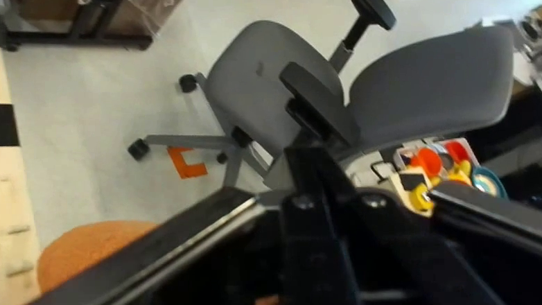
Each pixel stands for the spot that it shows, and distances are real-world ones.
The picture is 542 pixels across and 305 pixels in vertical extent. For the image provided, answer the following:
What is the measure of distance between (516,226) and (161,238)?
8.0 centimetres

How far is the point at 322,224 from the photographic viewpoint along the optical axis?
0.398 feet

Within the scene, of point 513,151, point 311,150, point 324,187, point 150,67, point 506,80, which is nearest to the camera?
point 324,187

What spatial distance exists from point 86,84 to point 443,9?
2.794 metres

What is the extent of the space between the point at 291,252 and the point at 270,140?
1387mm

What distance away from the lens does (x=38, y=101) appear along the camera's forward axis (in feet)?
5.403

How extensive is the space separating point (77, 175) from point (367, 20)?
105.6 cm

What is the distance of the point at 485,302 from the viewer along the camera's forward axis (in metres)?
0.093

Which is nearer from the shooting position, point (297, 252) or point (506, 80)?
point (297, 252)

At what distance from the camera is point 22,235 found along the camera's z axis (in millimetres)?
453

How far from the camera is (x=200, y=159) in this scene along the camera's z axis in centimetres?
192.9

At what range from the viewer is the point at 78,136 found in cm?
167.9

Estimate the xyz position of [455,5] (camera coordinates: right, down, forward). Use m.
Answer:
(1.345, -1.081, 3.807)

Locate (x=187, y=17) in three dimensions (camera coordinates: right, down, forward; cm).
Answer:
(-37.2, -60.0, 221.5)

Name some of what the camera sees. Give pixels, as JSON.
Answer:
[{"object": "towel", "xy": [95, 245]}]

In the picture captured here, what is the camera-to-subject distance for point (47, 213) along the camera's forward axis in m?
1.515

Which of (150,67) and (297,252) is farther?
(150,67)

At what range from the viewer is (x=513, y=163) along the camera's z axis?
2565 millimetres
